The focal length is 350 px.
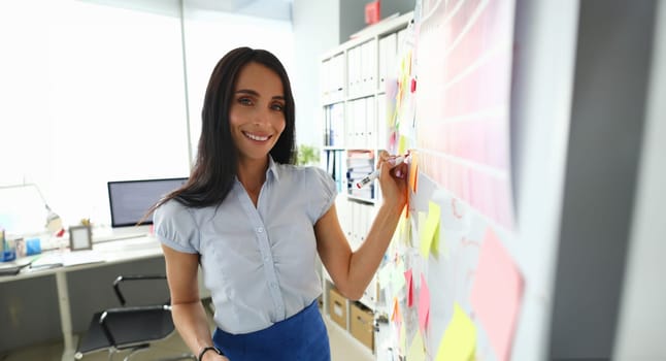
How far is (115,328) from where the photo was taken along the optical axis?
6.18ft

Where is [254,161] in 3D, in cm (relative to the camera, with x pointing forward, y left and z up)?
(107, 24, 6)

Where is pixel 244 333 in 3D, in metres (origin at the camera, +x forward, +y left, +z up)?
(0.96, 0.25, -0.43)

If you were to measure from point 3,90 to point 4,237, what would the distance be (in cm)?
102

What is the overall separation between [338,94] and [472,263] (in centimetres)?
220

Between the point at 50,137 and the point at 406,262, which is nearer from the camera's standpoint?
the point at 406,262

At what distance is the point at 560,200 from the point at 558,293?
0.06 m

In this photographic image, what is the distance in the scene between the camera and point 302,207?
104 cm

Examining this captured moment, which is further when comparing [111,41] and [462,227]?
[111,41]

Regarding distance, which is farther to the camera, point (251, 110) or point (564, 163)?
point (251, 110)

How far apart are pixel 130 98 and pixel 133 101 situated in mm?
31

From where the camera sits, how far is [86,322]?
8.86ft

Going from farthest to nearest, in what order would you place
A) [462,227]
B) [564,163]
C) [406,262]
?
[406,262] > [462,227] > [564,163]

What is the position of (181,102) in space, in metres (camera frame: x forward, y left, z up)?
(2.96, 1.30, 0.67)

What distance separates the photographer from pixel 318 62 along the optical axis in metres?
2.95

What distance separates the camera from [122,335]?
1.81 metres

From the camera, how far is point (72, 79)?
8.44 feet

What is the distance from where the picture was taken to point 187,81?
9.73ft

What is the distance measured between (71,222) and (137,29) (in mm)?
1594

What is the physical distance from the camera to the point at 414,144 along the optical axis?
732mm

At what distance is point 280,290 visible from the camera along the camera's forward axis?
0.98m

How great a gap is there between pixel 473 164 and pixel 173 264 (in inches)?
35.8

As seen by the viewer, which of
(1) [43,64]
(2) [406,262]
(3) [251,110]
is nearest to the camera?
(2) [406,262]
